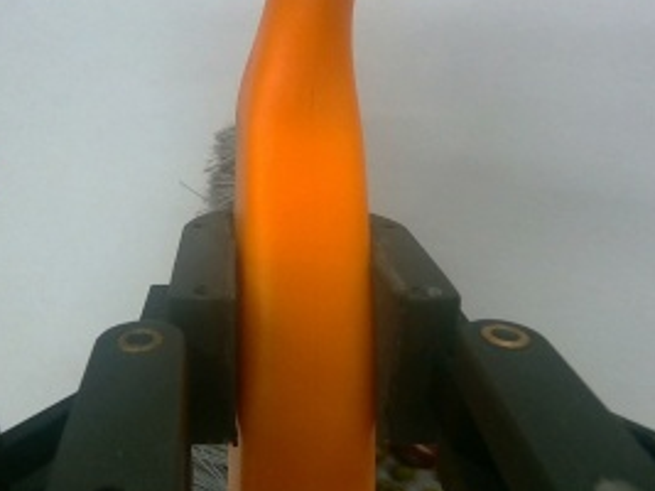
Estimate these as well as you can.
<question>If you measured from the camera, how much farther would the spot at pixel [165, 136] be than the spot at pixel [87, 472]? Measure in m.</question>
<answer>0.126 metres</answer>
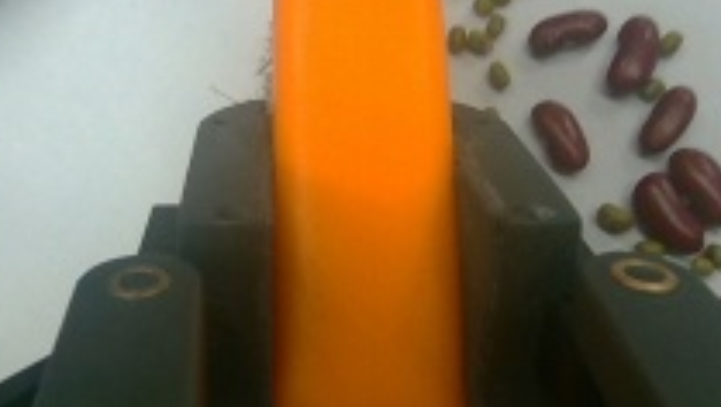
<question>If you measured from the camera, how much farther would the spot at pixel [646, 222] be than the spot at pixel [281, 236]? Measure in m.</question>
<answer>0.067 metres</answer>
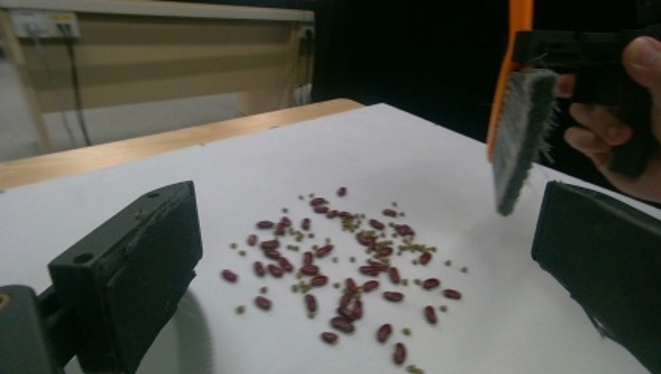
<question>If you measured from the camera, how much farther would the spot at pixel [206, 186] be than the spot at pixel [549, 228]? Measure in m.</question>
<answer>0.273 metres</answer>
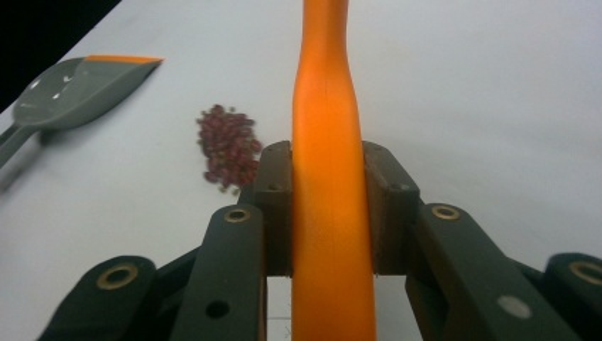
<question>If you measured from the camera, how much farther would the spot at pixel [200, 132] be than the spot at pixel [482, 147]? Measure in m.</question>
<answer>0.099 metres</answer>
